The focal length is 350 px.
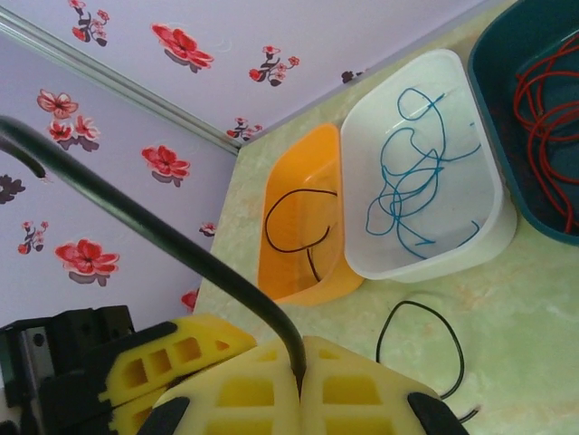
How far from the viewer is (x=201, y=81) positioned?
2.421ft

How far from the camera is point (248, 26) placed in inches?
22.97

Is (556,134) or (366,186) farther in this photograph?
(366,186)

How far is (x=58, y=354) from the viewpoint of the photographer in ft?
0.548

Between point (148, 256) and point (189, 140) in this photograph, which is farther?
point (189, 140)

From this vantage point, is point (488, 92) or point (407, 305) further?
point (407, 305)

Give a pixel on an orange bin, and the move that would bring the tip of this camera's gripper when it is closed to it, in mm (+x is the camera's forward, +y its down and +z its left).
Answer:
[330, 282], offset (288, 33, -40)

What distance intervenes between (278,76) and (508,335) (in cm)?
57.5

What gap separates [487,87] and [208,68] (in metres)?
0.537

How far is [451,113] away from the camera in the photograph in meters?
0.408

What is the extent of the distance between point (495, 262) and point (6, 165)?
800 millimetres

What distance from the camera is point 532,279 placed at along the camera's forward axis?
0.288m

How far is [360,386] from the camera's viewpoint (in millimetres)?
72

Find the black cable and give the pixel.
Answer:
(155, 231)

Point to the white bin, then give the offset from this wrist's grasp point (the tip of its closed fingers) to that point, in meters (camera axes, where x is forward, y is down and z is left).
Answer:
[493, 231], offset (0.177, -0.026, -0.154)

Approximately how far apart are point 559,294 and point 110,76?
2.820 ft

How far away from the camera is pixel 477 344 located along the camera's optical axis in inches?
11.88

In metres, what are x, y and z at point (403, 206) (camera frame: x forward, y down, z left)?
(0.414, -0.014, -0.132)

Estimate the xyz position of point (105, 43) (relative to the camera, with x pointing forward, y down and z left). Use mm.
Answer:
(692, -347, 371)

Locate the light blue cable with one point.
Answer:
(401, 192)

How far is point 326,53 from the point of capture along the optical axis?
1.970 feet
